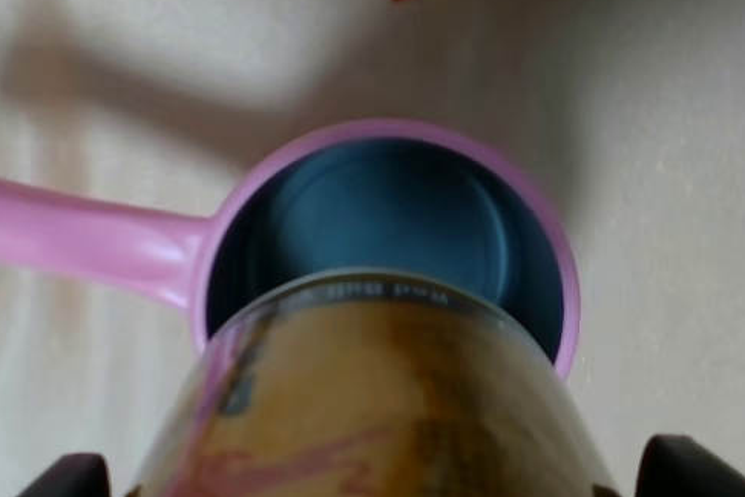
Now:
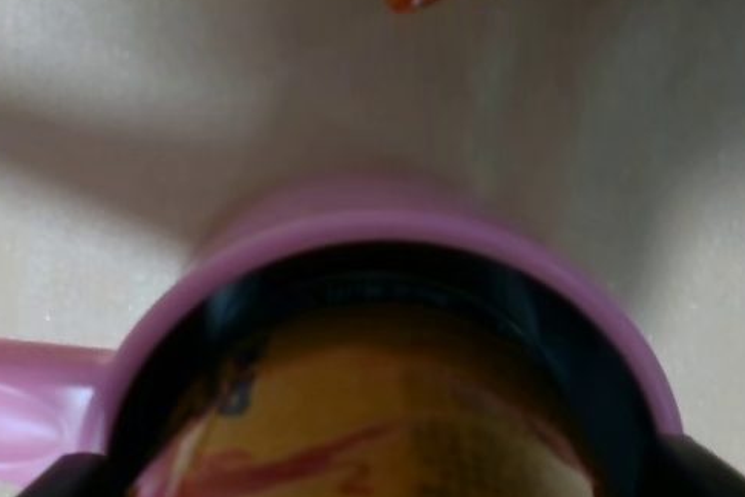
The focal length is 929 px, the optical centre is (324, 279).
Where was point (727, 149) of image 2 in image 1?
[629, 110]
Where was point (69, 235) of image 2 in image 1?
[173, 165]
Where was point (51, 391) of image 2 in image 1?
[174, 237]
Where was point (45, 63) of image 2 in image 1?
[163, 45]
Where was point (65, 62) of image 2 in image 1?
[176, 44]
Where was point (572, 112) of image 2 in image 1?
[521, 82]
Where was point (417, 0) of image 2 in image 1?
out of view
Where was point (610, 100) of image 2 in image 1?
[547, 74]
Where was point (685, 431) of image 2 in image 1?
[607, 317]
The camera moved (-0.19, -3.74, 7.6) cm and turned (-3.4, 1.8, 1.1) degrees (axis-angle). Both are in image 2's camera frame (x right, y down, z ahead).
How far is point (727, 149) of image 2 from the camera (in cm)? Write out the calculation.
In image 1: (629, 110)
Lens distortion: small
Corrected for the turn = (629, 110) rotated by (3.4, -1.8, -1.1) degrees = (597, 49)
Shift in x = 597 - 727 = -130 px
Pixels from centre = 597 - 324 = 273 px
Depth = (focal length * move right - pixels from centre * move ahead) / shift = (929 * (-0.19) - 273 * 7.6) / (-130) = (-176.51 - 2074.8) / (-130) = -2251.31 / (-130) = 17.3 cm
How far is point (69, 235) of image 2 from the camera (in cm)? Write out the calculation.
In image 1: (173, 165)
Lens distortion: small
Corrected for the turn = (173, 165) rotated by (3.4, -1.8, -1.1) degrees = (139, 111)
Shift in y = 111 - 235 = -124 px
Pixels from centre = 111 - 279 = -168 px
Depth = (focal length * move down - pixels from centre * move ahead) / shift = (929 * (-3.74) - (-168) * 7.6) / (-124) = (-3474.46 - (-1276.8)) / (-124) = -2197.66 / (-124) = 17.7 cm
